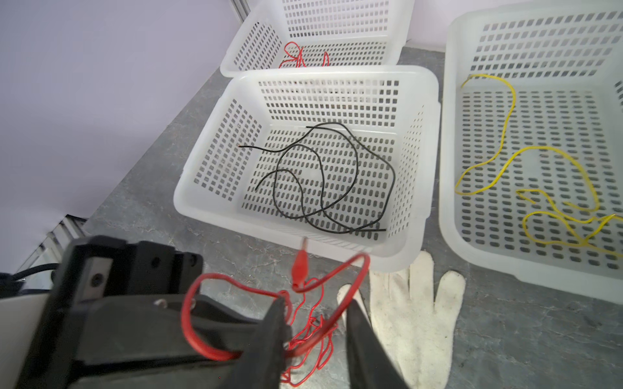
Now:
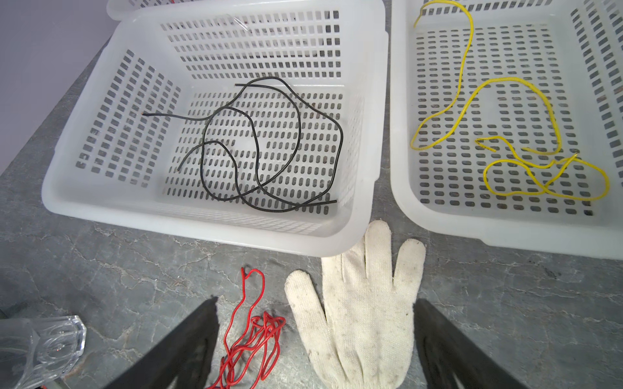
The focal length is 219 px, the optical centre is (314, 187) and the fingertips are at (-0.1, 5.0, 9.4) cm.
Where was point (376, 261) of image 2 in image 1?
[419, 286]
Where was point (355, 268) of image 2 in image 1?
[400, 289]
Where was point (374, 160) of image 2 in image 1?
[426, 202]
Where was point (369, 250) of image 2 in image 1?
[413, 276]
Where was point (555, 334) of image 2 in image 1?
[594, 380]
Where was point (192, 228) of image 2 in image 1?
[268, 236]
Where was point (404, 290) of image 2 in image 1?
[443, 315]
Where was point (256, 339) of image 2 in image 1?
[312, 336]
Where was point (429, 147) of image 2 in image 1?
[473, 194]
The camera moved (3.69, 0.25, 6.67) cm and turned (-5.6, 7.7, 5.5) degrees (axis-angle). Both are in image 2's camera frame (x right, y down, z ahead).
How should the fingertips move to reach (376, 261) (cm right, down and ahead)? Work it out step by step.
In image 1: (419, 286)
Lens distortion: small
Without the rotation = (419, 286) rotated by (5.6, -7.7, -5.5) degrees = (389, 249)
Disparity in x = 389 − 376 = 13 px
Pixels from centre = 389 − 314 = 75 px
Depth = (focal length × move right − pixels from centre × move ahead) / disparity = (219 × 3.69 − 75 × 6.67) / 13 = (808.11 − 500.25) / 13 = 307.86 / 13 = 23.7 cm
Right of the camera ≈ 6.7 cm
Down from the camera ≈ 7.5 cm
From the fingertips = (right, down, depth) − fingertips = (6.7, 7.5, 23.7) − (-0.1, 5.0, 9.4) = (6.8, 2.5, 14.3) cm
Would closing now pinch that exact spot? no
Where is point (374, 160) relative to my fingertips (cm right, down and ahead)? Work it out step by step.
In image 1: (426, 202)
Lens distortion: small
Without the rotation = (426, 202) rotated by (5.6, -7.7, -5.5) degrees = (391, 171)
Disparity in x = 391 − 374 = 17 px
Pixels from centre = 391 − 314 = 77 px
Depth = (focal length × move right − pixels from centre × move ahead) / disparity = (219 × 3.69 − 77 × 6.67) / 17 = (808.11 − 513.59) / 17 = 294.52 / 17 = 17.3 cm
Right of the camera ≈ 4.7 cm
Down from the camera ≈ -1.9 cm
From the fingertips = (right, down, depth) − fingertips = (4.7, -1.9, 17.3) − (-0.1, 5.0, 9.4) = (4.8, -6.9, 7.9) cm
Would closing now pinch that exact spot? no
